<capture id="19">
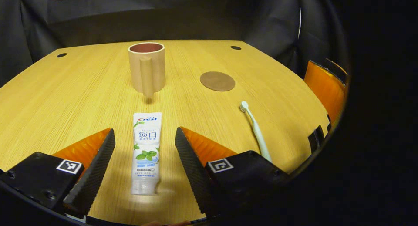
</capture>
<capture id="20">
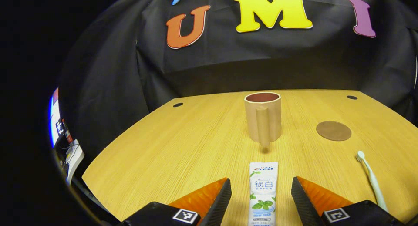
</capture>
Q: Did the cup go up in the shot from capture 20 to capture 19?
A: yes
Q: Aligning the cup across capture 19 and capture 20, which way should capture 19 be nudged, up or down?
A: down
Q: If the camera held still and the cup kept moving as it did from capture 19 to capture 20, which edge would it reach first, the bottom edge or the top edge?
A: the bottom edge
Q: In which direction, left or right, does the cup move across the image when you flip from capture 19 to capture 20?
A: right
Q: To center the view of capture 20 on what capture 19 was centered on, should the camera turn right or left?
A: right
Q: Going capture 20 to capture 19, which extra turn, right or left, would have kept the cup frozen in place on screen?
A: left
